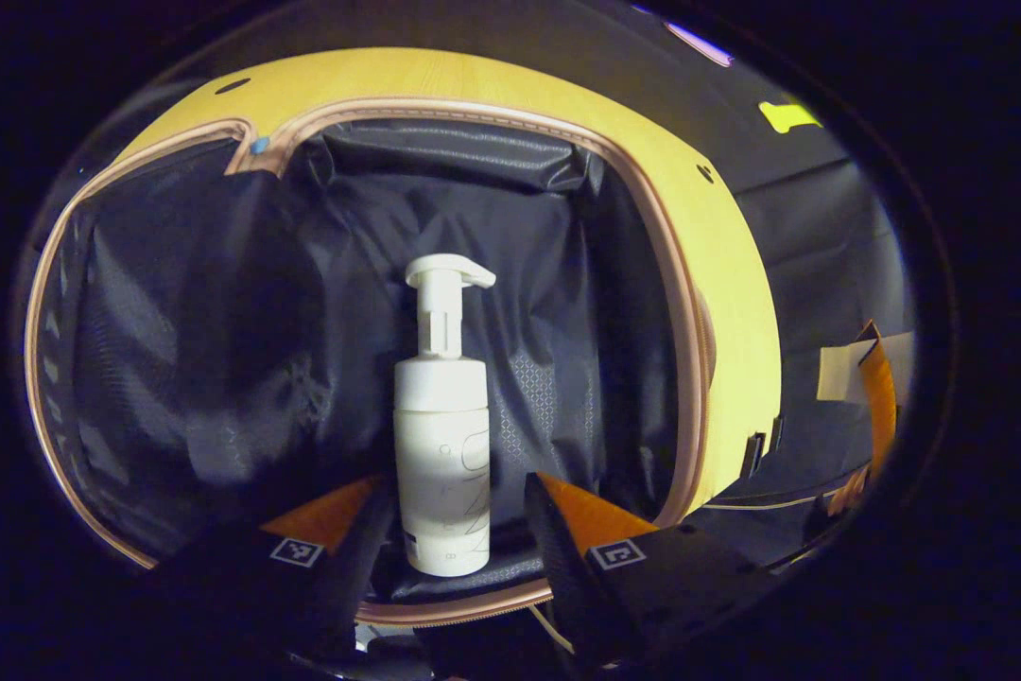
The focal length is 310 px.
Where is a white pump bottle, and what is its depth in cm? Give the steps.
Pixel: (440, 376)
Endpoints: (394, 414), (488, 416)
Apparent span = √((488 − 394)² + (416 − 414)²) = 94 px
Physical span ≈ 3.8 cm
Depth = focal length × physical span / apparent span = 310 × 3.8 / 94 = 12.5 cm
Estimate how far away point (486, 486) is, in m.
0.120
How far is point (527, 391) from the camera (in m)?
0.184
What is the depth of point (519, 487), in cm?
17.2
